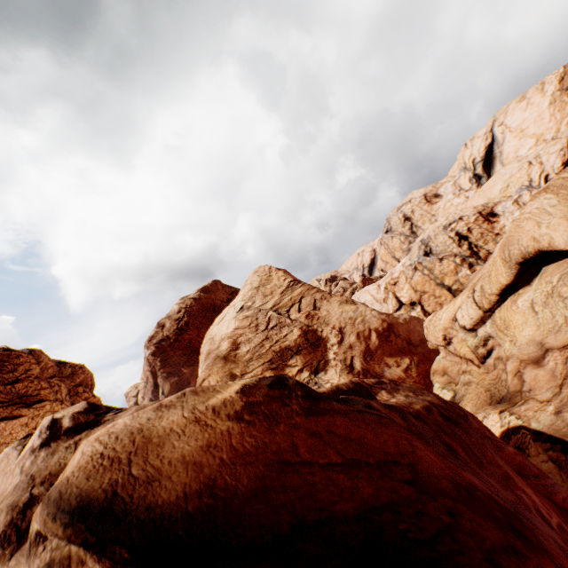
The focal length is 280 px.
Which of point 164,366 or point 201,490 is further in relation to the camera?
point 164,366

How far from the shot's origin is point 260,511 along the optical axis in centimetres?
365

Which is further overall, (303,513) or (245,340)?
(245,340)

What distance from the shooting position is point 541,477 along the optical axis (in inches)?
340

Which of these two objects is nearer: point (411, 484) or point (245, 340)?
point (411, 484)

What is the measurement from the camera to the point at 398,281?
53938mm

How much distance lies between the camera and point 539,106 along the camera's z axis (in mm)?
60125

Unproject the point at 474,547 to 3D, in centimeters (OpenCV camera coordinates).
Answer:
(257, 355, 384)

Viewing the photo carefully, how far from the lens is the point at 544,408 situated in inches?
501

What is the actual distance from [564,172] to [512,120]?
245 feet

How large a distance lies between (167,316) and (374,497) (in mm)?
57574

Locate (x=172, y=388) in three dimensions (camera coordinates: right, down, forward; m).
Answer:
(-18.63, 17.44, 47.50)

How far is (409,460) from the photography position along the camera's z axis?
473cm

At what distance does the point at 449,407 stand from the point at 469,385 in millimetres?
13725

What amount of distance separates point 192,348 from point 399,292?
4001 centimetres

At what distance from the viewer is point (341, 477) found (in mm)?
4191

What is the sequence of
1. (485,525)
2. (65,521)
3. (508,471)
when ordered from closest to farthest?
(65,521), (485,525), (508,471)

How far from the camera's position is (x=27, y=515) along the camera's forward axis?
5281 millimetres

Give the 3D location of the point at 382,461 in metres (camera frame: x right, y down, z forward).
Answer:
(1.59, 2.85, 4.55)

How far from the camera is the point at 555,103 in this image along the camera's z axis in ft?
188

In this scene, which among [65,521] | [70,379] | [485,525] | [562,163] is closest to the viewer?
[65,521]

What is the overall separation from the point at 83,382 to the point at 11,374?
7239 mm

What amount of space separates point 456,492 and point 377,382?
21.8 feet
